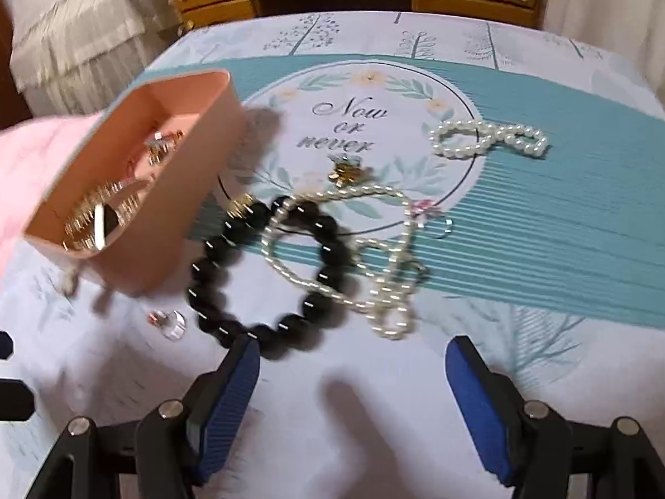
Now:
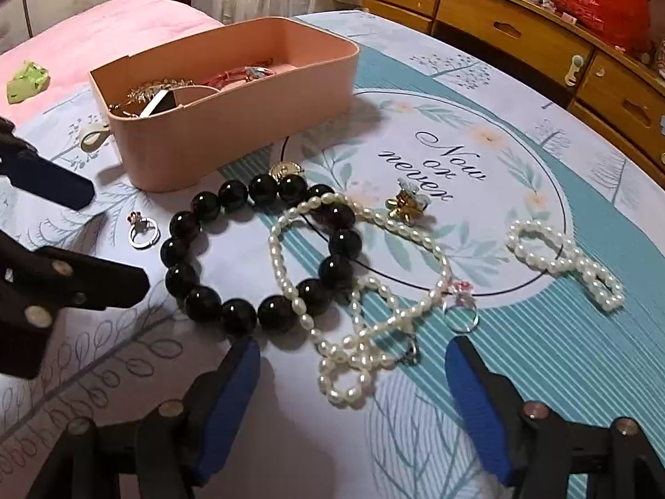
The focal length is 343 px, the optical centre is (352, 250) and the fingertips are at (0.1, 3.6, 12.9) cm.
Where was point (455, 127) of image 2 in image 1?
[338, 85]
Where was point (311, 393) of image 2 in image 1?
[374, 344]
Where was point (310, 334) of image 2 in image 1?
[345, 305]
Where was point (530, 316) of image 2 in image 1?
[485, 194]
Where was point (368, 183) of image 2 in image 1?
[306, 173]
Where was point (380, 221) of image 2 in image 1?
[335, 195]
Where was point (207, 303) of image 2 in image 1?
[262, 336]
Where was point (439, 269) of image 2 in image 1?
[400, 202]
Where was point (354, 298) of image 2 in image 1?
[357, 260]
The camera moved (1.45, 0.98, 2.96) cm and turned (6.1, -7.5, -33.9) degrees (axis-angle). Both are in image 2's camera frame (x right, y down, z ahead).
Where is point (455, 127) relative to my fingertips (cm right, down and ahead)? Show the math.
Match in image 1: (338, 85)
Lens distortion: too large to triangulate
Depth by eye ≈ 24.3 cm
Right of the camera ≈ 7.9 cm
Down from the camera ≈ -9.5 cm
From the fingertips = (right, down, depth) - fingertips = (7.9, -9.5, 24.3) - (0.1, 3.6, 12.9) = (7.8, -13.1, 11.4) cm
If I closed now, would that point be between the fingertips? no
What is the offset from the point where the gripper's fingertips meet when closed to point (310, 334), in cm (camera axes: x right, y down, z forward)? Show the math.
Match in image 1: (345, 305)
Lens distortion: small
With the camera's turn undone = (345, 305) rotated by (-6.1, 7.5, 33.9) degrees = (347, 341)
Shift in x = 347 - 310 = 37 px
Pixels from centre = 347 - 352 = -5 px
Depth = (focal length · move right - pixels from centre · move ahead) / shift = (343 · 1.45 - (-5) · 2.96) / 37 = (497.35 - (-14.8)) / 37 = 512.15 / 37 = 13.8 cm
Right of the camera ≈ -1.8 cm
Down from the camera ≈ 3.5 cm
From the fingertips = (right, down, depth) - fingertips = (-1.8, 3.5, 13.8) - (0.1, 3.6, 12.9) = (-1.9, -0.1, 0.9) cm
If I closed now, would that point be between the fingertips? maybe
